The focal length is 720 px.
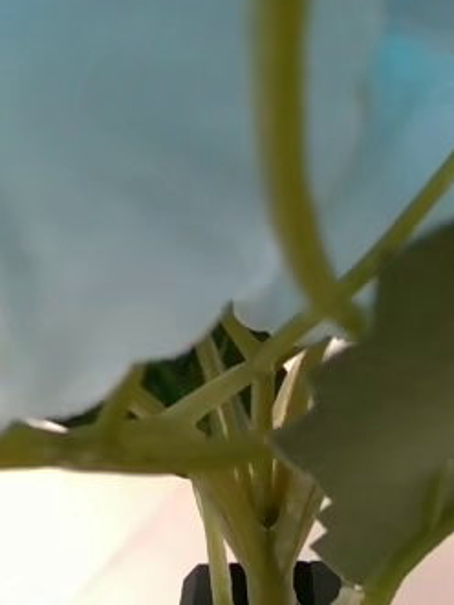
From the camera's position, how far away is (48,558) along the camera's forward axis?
1.249 ft

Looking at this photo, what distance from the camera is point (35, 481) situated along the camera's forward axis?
15.14 inches

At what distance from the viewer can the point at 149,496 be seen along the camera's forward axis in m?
0.351

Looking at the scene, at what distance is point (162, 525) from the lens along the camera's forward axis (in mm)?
348

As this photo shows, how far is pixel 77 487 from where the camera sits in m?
0.371

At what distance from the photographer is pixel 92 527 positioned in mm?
367
